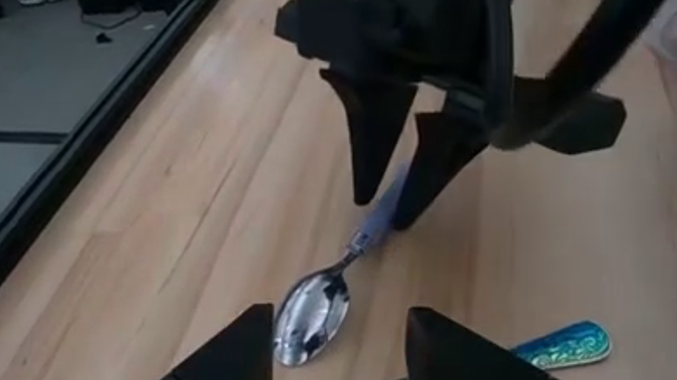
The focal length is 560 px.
Q1. Between point 604,269 and the silver spoon @ 322,307, how far is it?
A1. approximately 142 millimetres

Q2. Between point 394,137 and the iridescent teal-handled spoon @ 573,344, how far is it?
A2. approximately 144 millimetres

Q3. Between point 549,177 and point 179,124, how far is it?
A3. approximately 270 millimetres

